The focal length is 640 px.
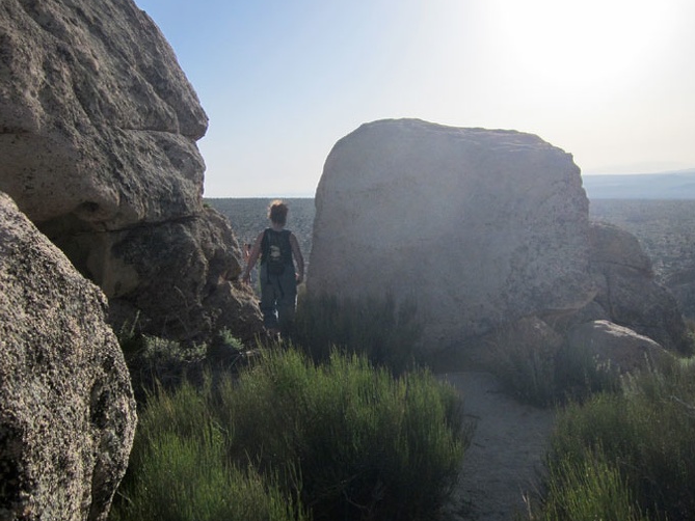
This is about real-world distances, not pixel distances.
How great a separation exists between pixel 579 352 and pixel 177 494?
4.60 m

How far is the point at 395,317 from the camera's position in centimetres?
728

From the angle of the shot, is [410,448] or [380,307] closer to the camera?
[410,448]

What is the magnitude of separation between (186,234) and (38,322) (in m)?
3.45

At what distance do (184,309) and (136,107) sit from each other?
70.3 inches

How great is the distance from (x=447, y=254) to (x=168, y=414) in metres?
4.50

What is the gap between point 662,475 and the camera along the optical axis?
3322 millimetres

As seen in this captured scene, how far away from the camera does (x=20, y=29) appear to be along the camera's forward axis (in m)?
4.11

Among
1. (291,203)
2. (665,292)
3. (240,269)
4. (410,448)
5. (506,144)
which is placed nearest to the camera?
(410,448)

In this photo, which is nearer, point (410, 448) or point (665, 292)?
point (410, 448)

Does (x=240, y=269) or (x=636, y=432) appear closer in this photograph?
(x=636, y=432)

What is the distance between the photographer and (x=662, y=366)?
606 centimetres

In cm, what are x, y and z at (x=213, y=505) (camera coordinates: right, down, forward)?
(-55, 101, 266)

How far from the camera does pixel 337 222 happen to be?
823cm

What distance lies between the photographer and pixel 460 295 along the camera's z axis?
738 cm

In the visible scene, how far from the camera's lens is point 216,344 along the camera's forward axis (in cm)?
577

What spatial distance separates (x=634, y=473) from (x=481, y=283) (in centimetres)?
410

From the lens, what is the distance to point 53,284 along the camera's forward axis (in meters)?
2.32

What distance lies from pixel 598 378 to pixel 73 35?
17.4ft

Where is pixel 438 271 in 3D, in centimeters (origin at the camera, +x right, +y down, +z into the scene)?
(109, 13, 758)

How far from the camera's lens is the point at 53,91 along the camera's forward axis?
422 centimetres

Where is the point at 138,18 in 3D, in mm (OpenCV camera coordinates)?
(-2146, -2495, 6572)

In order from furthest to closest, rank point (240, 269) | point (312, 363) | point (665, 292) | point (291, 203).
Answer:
point (291, 203) → point (665, 292) → point (240, 269) → point (312, 363)
